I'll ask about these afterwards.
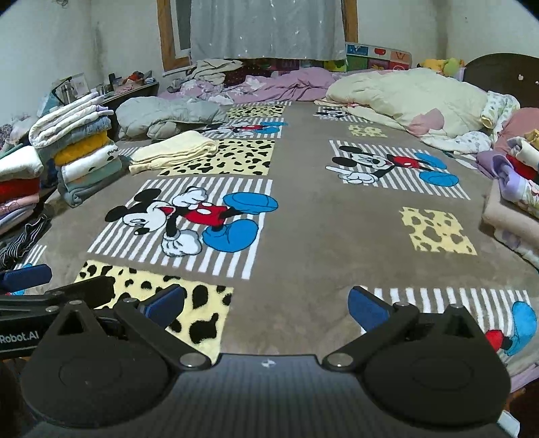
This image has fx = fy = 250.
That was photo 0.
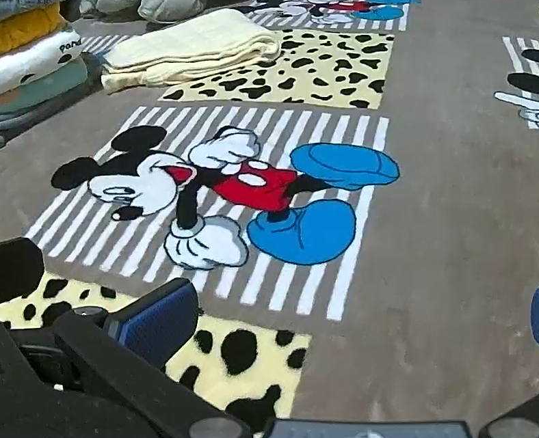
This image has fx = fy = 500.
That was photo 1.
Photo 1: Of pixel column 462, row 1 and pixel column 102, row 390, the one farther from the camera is pixel column 462, row 1.
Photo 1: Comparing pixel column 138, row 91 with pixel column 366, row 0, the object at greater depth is pixel column 366, row 0.
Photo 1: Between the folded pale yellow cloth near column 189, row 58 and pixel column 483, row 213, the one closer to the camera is pixel column 483, row 213.
